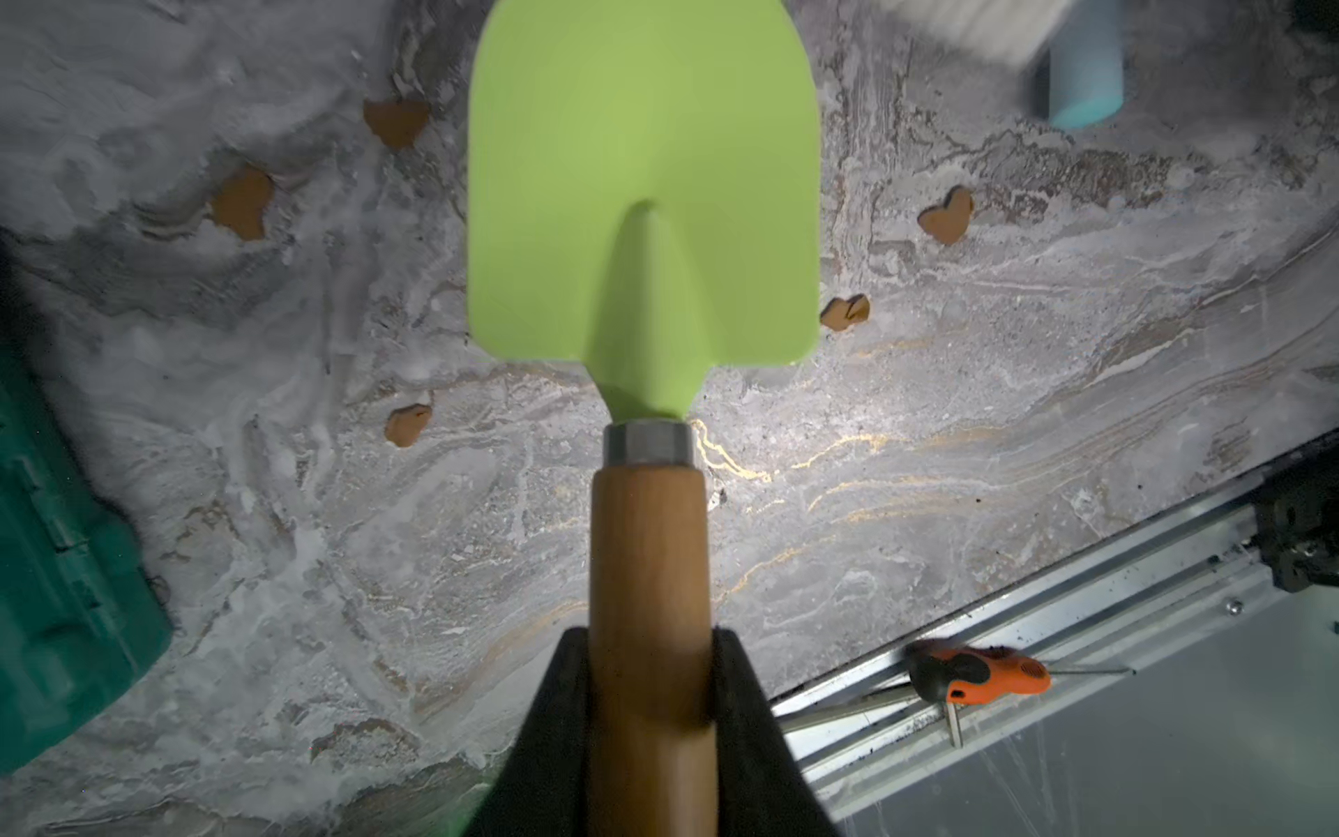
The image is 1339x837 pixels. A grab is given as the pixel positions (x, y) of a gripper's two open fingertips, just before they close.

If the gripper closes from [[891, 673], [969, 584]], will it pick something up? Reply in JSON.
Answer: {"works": false, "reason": "slips"}

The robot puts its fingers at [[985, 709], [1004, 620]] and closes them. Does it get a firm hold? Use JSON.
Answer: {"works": true}

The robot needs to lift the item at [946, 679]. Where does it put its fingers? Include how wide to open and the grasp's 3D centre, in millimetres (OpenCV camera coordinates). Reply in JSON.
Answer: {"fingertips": [[933, 709], [1009, 622]], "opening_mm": 67, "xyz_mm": [187, 151, 280]}

